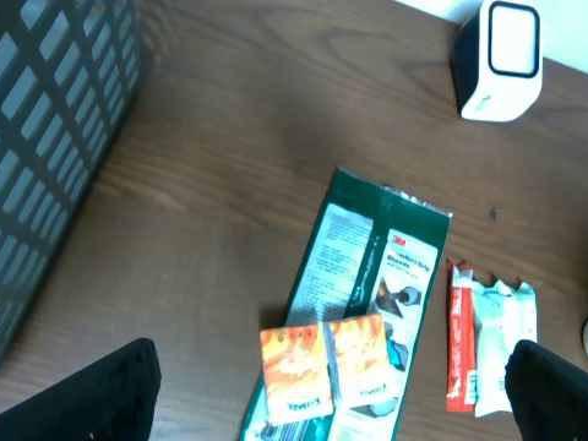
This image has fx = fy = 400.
From the camera's perspective, does the hand sit right or left of the green packet at x=366, y=273?
left
Direction check: does moving the red packet at x=462, y=386 to the green packet at x=366, y=273 mean going left or right in the image?
left
Which vertical direction in image space increases the gripper's clearance from the red packet at x=462, y=386?
up
In the image, should the red packet at x=462, y=386 move up or down to reach the green packet at x=366, y=273?
up
